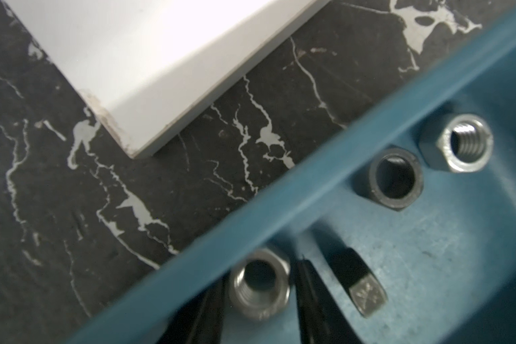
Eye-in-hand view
* **finger alignment to the silver nut at (259, 284) (cm; use signs: + is right and down):** -0.1, 0.8
* **the silver nut at (259, 284) distance from lens (cm):** 9.8
